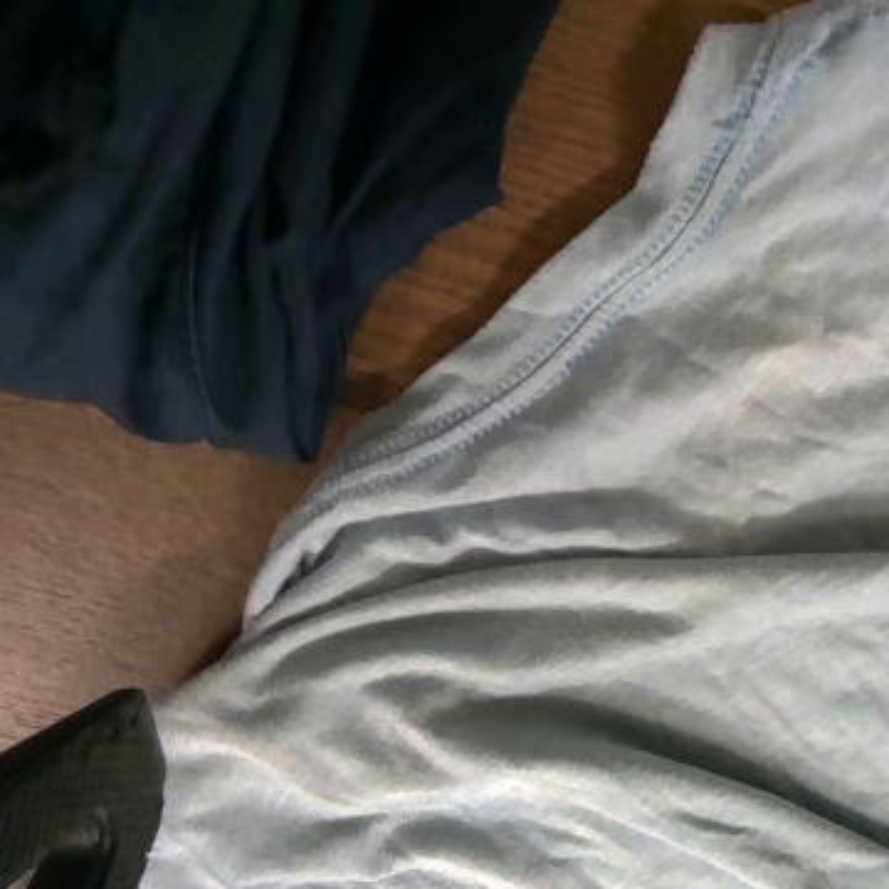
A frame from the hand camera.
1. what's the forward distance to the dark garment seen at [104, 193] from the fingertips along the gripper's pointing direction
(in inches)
Approx. 3.0 inches
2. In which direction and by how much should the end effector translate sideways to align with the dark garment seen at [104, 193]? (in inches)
3.1 inches left
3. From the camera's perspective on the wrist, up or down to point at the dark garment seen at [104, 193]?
Up
